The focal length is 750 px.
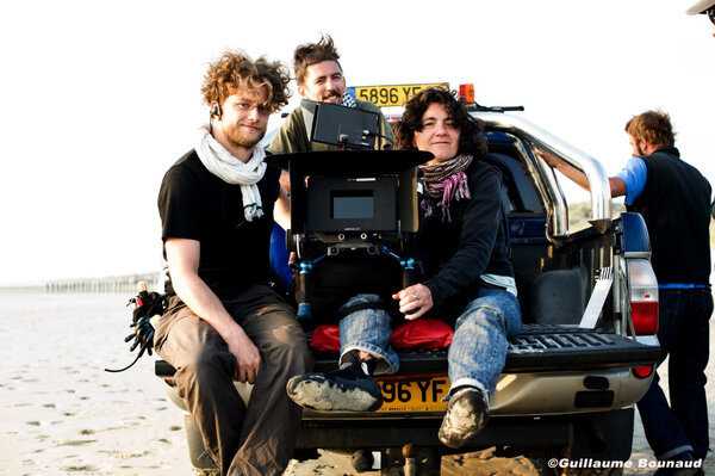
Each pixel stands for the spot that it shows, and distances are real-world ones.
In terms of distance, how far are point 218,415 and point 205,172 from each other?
1091 millimetres

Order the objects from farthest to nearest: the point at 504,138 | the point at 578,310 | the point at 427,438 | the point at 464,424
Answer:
the point at 504,138
the point at 578,310
the point at 427,438
the point at 464,424

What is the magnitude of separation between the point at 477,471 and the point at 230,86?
2740 millimetres

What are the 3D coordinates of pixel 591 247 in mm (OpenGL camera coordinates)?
(1270, -52, -4094)

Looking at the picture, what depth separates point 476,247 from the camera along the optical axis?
348 cm

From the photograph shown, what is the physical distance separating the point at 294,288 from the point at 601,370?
146 centimetres

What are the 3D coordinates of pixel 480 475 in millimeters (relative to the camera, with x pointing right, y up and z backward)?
(736, -1415, -4504)

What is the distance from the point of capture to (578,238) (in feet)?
14.4

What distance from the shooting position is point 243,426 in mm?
3023

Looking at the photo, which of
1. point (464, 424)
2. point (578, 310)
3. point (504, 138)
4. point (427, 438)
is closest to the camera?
point (464, 424)

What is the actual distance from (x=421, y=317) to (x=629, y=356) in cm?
91

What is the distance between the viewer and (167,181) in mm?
3320

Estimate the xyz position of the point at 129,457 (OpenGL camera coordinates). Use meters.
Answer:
(-1.45, -1.39, -4.79)

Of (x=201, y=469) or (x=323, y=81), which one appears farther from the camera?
(x=323, y=81)

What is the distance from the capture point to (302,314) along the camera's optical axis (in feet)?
11.0

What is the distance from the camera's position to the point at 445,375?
3.20 m

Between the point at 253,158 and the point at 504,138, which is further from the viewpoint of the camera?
the point at 504,138

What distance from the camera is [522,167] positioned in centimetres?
545

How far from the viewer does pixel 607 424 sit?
11.1 feet

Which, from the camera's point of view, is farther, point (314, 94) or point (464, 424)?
point (314, 94)

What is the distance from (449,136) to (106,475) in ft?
8.96

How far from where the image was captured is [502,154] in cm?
550

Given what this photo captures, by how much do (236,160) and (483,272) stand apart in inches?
49.6
